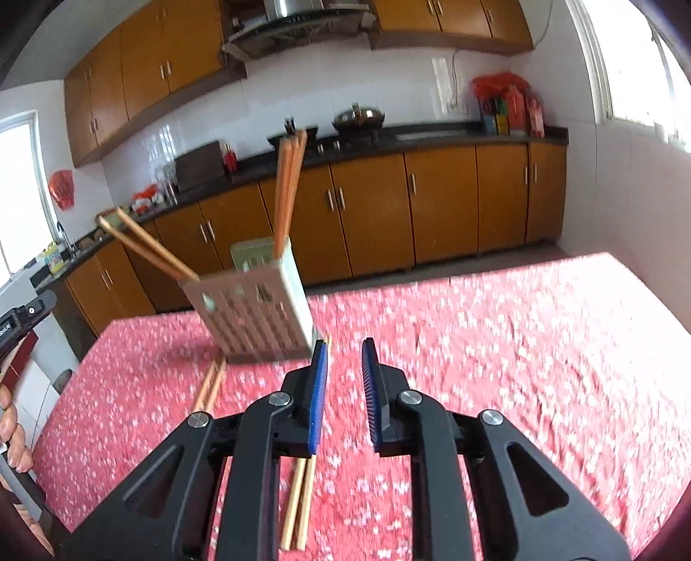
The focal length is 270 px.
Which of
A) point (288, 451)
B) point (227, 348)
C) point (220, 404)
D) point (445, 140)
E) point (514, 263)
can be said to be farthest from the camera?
point (514, 263)

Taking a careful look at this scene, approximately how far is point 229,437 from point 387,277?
5.091ft

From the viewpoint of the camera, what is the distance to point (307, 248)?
4.839 ft

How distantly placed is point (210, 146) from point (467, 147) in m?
1.68

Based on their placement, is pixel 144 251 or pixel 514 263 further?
pixel 514 263

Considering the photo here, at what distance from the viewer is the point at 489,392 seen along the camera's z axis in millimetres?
233

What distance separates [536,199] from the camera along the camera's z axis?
4.270ft

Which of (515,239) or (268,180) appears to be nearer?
(268,180)

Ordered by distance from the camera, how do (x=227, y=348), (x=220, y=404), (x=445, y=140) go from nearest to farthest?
1. (x=220, y=404)
2. (x=227, y=348)
3. (x=445, y=140)

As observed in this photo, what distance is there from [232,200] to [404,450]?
57.50 inches

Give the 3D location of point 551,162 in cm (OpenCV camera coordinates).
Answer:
(128.9, -73.8, 116.6)

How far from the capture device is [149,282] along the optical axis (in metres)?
1.55

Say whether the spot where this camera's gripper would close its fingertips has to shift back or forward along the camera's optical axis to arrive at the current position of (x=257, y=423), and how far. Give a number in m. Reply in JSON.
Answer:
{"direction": "back", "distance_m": 0.064}

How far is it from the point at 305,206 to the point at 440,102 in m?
1.25

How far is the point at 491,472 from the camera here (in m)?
0.05

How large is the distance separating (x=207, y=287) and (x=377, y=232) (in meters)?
1.25

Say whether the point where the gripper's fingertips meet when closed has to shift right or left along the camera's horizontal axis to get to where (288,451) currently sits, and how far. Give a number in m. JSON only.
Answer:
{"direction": "left", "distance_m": 0.017}

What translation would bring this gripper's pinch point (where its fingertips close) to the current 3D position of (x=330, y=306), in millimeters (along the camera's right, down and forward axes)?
(-24, 4, 285)

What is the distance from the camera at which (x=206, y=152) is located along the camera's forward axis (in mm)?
1584

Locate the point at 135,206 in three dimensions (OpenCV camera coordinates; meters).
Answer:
(-1.676, -0.595, 1.589)

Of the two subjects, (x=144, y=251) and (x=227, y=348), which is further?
(x=227, y=348)

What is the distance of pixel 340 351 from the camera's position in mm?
331

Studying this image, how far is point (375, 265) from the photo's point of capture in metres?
1.55

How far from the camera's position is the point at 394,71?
1.39 meters

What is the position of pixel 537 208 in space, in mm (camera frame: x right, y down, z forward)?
(1226, -458, 1336)

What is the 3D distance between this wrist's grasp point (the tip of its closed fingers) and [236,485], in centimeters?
9.0

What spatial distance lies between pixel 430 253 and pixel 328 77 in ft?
4.49
